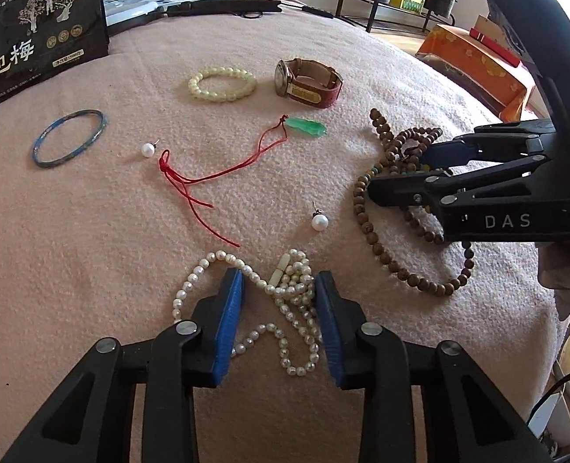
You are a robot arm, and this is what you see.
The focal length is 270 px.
How far back from the lens is the spot at pixel (491, 191)? A rough figure will do. Don't use digits.
Ninety millimetres
Which is nearer to us in this shot, the spot at pixel (453, 322) or the spot at pixel (362, 325)?
The spot at pixel (362, 325)
Depth to the spot at pixel (185, 218), please. A rough figure will do. Don't use digits.
One hundred thirty-one millimetres
What depth does the camera see the spot at pixel (330, 438) at? A rough figure will do. Don't use digits.
Eighty-seven millimetres
Tell me which of the spot at pixel (350, 105) and the spot at pixel (138, 403) is more distant from the lens.
The spot at pixel (350, 105)
Measure the spot at pixel (330, 438) to the spot at pixel (350, 105), straight line. A rough figure will do. Don't use digits.
Two hundred thirty-four millimetres
